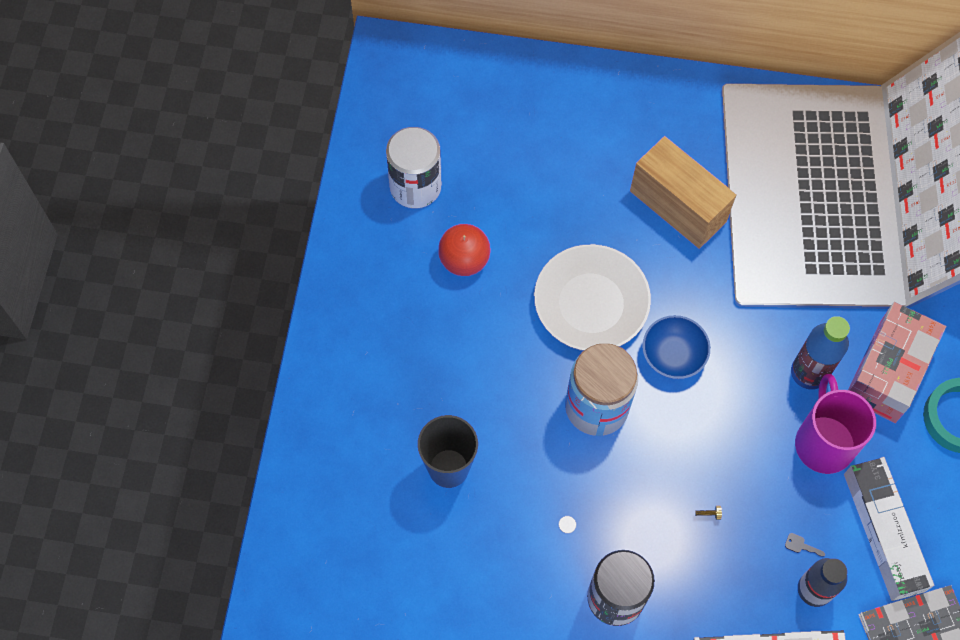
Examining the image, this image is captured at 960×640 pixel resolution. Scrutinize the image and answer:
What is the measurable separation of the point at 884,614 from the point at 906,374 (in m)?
0.312

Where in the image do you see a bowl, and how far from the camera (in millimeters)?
(676, 347), 1972 millimeters

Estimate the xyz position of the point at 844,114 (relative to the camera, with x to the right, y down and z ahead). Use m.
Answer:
(0.533, -0.301, 2.106)

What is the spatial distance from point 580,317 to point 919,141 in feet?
1.779

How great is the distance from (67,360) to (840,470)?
1.467 m

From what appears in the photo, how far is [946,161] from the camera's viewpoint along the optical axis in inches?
77.63

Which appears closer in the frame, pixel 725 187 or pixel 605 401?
pixel 605 401

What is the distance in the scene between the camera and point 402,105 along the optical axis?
211.9 cm

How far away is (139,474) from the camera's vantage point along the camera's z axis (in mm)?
2592

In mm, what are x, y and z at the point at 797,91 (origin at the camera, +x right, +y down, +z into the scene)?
(468, -337, 2121)

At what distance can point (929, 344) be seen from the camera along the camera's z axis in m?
1.906

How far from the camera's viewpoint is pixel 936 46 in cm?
205.6

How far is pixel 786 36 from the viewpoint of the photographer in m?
2.088

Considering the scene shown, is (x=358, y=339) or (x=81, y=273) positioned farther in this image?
(x=81, y=273)

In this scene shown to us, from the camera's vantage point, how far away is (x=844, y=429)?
1929 millimetres

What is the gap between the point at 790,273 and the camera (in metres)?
2.007

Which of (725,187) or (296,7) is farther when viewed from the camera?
(296,7)

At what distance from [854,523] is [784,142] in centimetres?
56.4
